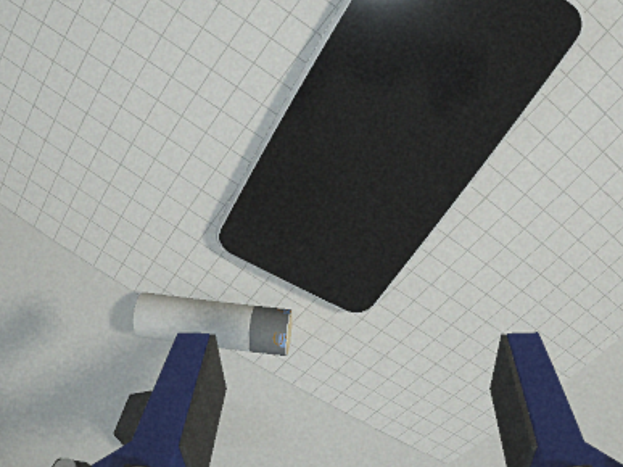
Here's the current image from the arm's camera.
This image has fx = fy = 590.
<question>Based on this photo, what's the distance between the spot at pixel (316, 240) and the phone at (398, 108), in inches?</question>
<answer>2.5 in.</answer>
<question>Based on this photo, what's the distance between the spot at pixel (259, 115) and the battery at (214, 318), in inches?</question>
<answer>3.6 in.</answer>
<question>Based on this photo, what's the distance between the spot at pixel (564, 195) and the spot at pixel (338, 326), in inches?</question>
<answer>4.6 in.</answer>
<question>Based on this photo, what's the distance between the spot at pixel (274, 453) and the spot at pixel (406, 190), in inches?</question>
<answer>7.4 in.</answer>
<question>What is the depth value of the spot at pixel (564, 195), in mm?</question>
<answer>220 mm.</answer>
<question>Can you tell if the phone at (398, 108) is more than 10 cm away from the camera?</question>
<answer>Yep.</answer>
